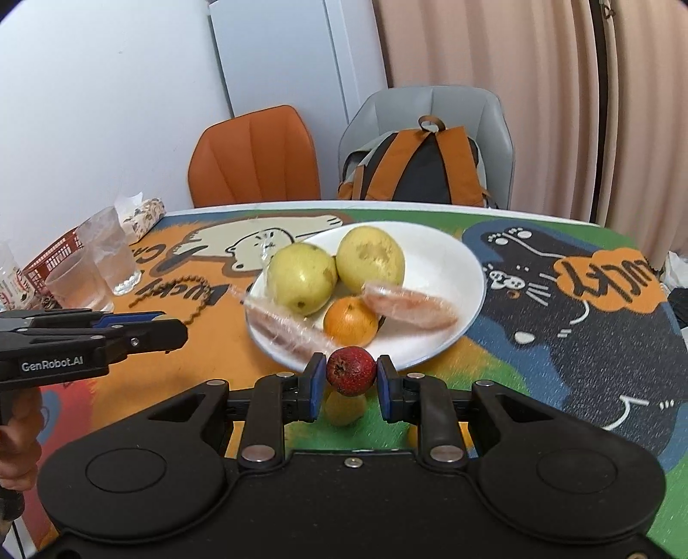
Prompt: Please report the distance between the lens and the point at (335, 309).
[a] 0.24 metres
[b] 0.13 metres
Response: a

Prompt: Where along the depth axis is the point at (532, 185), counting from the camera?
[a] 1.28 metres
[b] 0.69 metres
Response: a

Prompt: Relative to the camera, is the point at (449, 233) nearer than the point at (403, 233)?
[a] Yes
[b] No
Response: b

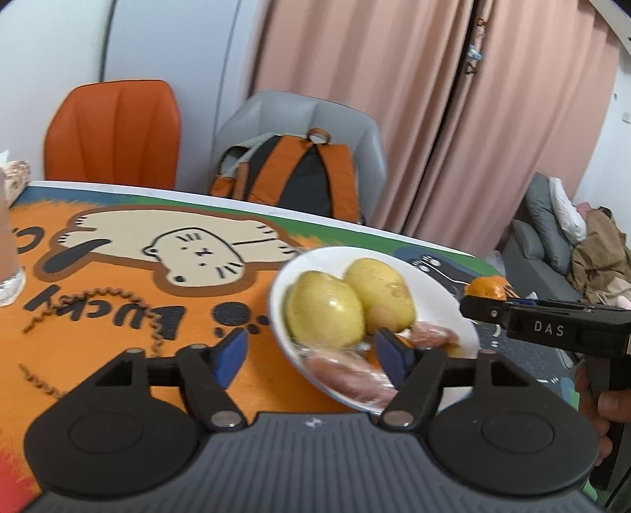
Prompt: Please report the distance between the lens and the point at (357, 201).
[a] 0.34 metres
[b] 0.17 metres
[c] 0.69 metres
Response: c

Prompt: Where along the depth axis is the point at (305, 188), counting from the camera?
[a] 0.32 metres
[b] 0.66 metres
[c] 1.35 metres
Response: b

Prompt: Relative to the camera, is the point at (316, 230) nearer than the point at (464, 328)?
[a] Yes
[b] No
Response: b

